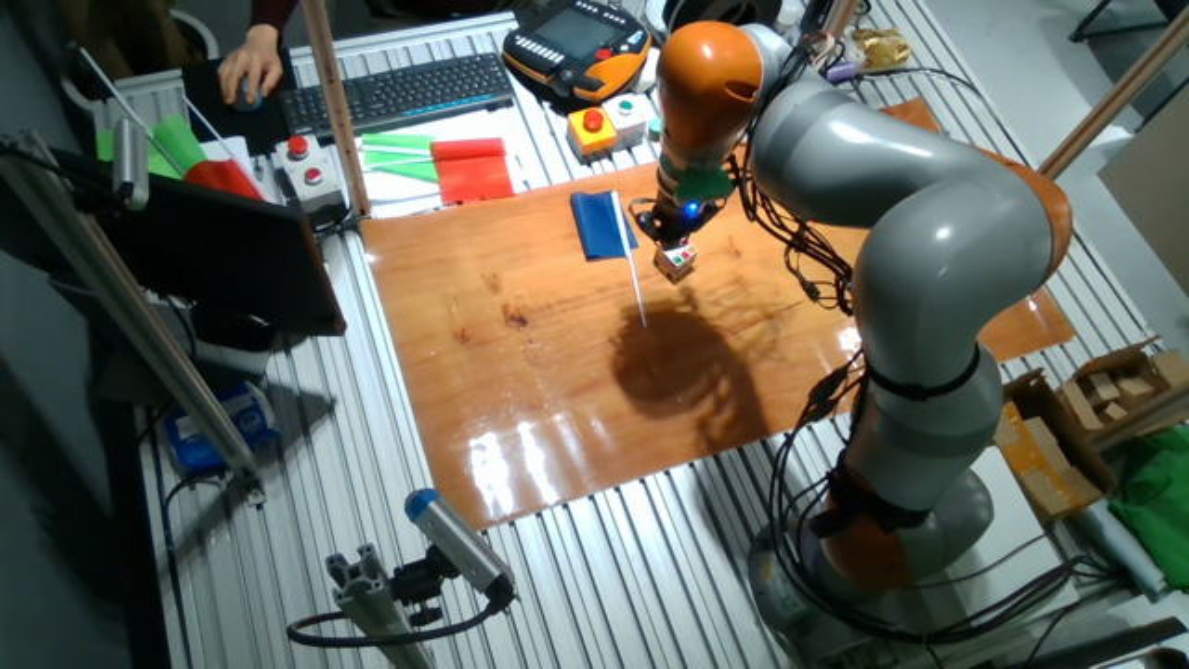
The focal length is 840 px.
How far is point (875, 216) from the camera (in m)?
0.872
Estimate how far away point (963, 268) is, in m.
0.723
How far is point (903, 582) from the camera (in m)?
0.960
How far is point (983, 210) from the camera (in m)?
0.742
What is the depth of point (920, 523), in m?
0.918
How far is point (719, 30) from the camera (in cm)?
98.5
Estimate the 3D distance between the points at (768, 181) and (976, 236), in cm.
25.2
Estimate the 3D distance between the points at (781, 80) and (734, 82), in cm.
9.1
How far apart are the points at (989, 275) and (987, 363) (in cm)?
13.3
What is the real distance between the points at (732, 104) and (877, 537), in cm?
52.3
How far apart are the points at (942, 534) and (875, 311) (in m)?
0.339
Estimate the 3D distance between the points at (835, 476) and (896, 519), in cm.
8.6
